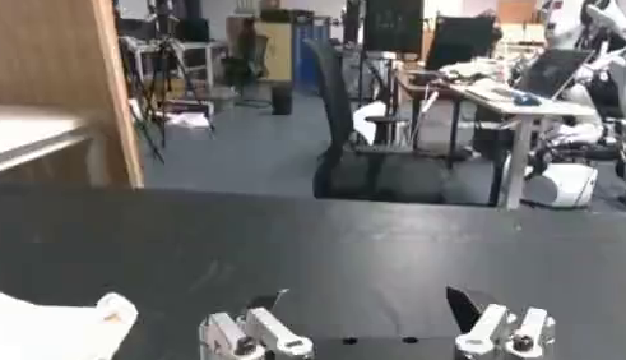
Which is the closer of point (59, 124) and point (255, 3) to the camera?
point (59, 124)

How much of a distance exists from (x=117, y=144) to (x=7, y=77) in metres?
0.500

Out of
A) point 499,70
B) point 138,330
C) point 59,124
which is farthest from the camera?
point 499,70

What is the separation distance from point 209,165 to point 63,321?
10.505 feet

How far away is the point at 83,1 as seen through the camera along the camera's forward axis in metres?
1.392

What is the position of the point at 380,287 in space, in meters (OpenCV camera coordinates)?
(0.068, 0.108, 0.408)

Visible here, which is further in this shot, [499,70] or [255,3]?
[255,3]

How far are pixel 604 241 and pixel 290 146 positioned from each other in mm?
3672

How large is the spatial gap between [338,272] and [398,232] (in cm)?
12.5

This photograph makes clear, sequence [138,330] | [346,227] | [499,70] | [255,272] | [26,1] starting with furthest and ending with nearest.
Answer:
1. [499,70]
2. [26,1]
3. [346,227]
4. [255,272]
5. [138,330]

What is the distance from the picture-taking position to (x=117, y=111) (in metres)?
1.124

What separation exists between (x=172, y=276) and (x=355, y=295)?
187 millimetres

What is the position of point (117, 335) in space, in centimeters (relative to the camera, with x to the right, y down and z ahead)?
(-15.7, 12.6, 34.6)

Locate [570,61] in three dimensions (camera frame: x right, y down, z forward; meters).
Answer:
(1.012, -0.463, 1.552)

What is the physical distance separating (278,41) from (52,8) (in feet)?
17.939

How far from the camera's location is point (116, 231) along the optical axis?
20.88 inches

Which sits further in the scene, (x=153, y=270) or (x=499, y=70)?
(x=499, y=70)

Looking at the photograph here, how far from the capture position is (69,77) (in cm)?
146.0

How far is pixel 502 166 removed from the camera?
2.459 meters

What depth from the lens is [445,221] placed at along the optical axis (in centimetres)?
55.3

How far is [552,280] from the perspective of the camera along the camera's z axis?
413mm

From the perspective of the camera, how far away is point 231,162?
3578mm

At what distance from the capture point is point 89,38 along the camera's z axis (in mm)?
1427
